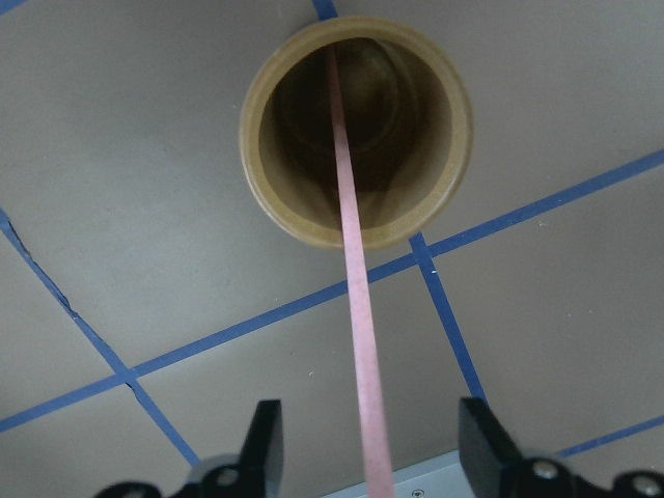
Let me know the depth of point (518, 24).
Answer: 271mm
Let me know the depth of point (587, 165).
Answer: 309mm
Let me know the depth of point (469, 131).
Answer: 169mm
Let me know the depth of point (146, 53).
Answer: 269mm
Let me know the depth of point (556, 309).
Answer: 355mm
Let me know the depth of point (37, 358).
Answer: 354mm
